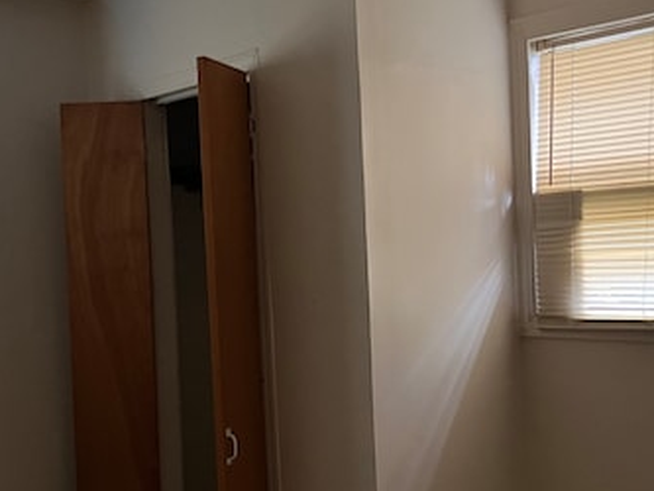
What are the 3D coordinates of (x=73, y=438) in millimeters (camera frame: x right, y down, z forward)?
(-1008, 770, 3522)

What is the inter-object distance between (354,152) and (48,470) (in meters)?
1.83

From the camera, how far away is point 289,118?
2831 mm

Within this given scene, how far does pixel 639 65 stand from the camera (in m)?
2.87

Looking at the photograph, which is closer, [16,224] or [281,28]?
[281,28]

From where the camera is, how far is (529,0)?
10.2 ft

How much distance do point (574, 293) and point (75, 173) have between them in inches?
73.3

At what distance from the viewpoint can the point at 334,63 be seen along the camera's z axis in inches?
106

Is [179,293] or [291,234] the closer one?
[291,234]

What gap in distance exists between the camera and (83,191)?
133 inches

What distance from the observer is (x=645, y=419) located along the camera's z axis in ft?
9.31

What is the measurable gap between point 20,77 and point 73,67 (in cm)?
24

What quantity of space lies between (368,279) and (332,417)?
45 cm

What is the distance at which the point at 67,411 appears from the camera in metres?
3.52

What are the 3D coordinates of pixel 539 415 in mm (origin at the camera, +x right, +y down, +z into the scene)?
(728, 585, 3101)

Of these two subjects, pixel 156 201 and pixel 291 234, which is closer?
pixel 291 234

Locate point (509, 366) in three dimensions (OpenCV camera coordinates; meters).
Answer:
(0.62, 0.41, 3.09)

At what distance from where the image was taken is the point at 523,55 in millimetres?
3118

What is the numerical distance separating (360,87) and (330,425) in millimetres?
1019

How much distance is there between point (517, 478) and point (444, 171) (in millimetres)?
1098

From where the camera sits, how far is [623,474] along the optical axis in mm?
2890
